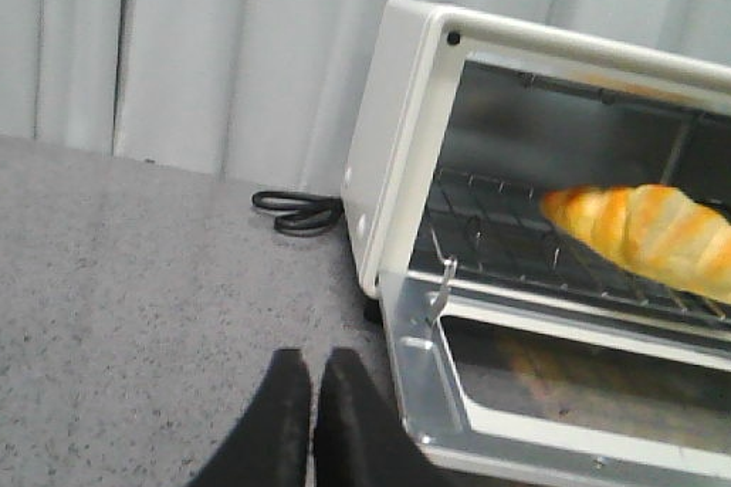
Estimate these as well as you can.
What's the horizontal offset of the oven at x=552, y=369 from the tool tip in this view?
Right by 15.1 centimeters.
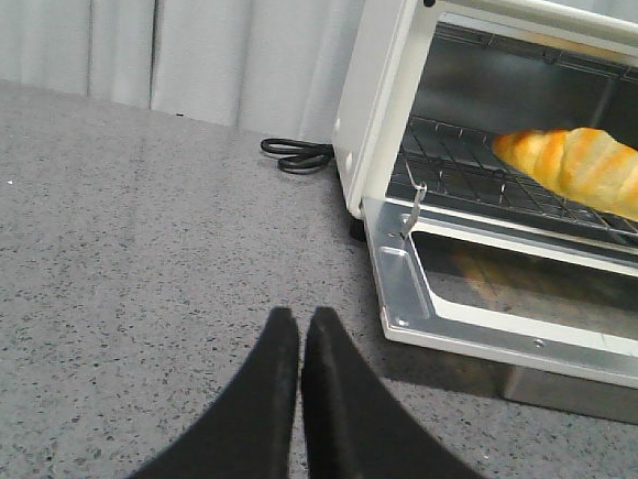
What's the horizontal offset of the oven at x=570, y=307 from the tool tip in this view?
Right by 20.2 centimeters.
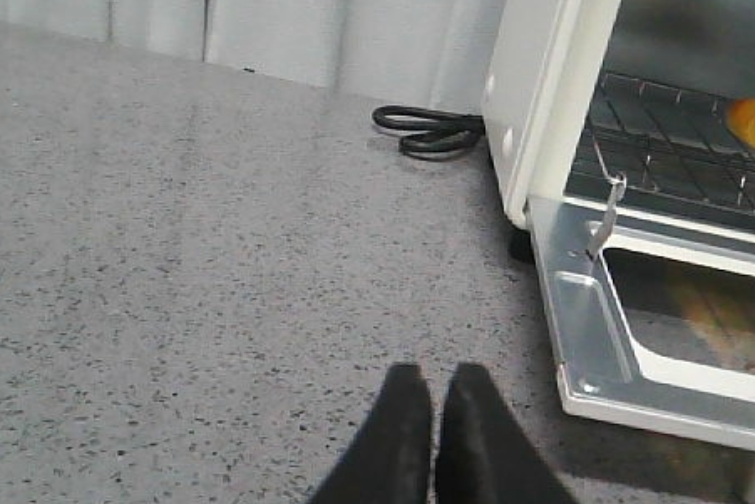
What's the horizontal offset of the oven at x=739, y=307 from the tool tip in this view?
Right by 16.4 centimeters.
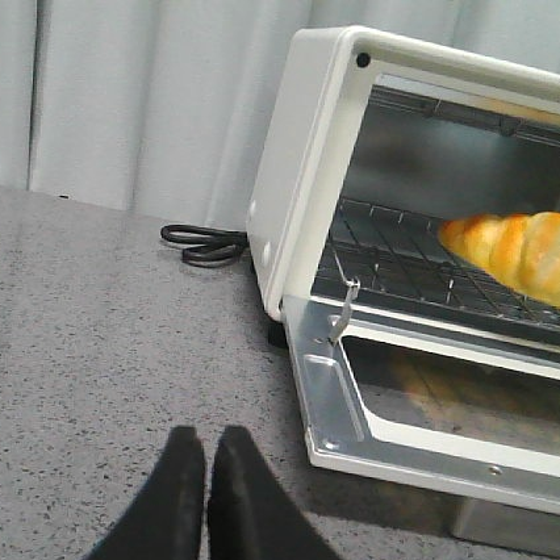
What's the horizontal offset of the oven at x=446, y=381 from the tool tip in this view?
Right by 16.4 centimeters.
